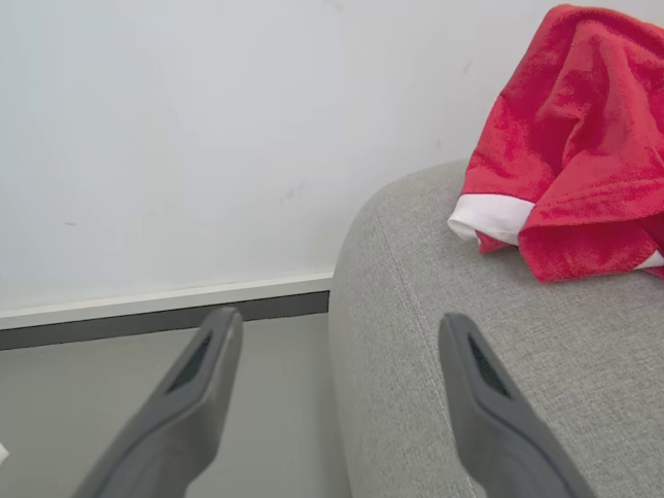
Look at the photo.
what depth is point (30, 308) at About 72.0 centimetres from the camera.
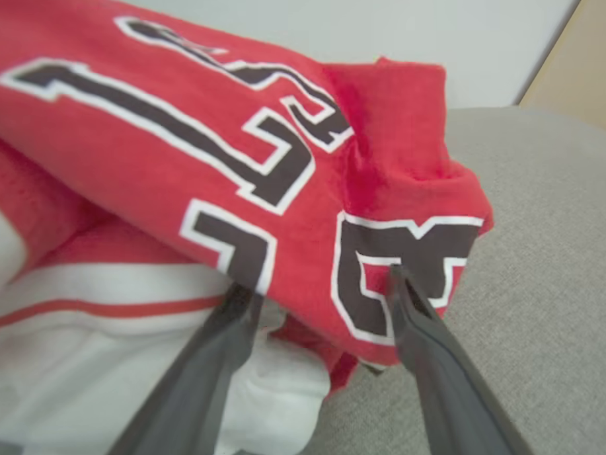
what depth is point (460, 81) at About 74.2 centimetres from the camera.
